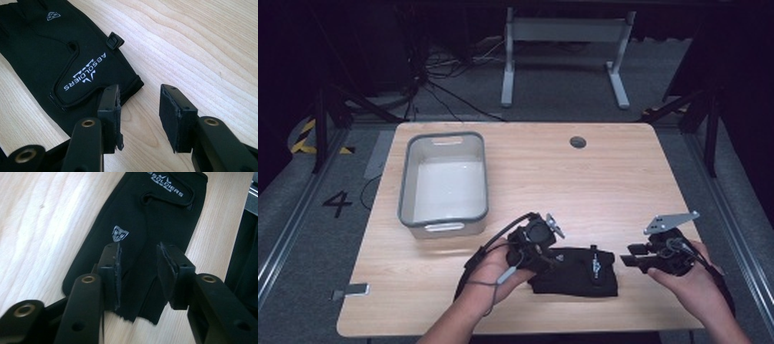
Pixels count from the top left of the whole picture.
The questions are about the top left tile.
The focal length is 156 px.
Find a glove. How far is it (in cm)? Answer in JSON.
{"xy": [56, 61], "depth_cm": 15.6}
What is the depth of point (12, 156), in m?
0.054
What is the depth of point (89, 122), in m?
0.070
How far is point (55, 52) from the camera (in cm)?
15.9
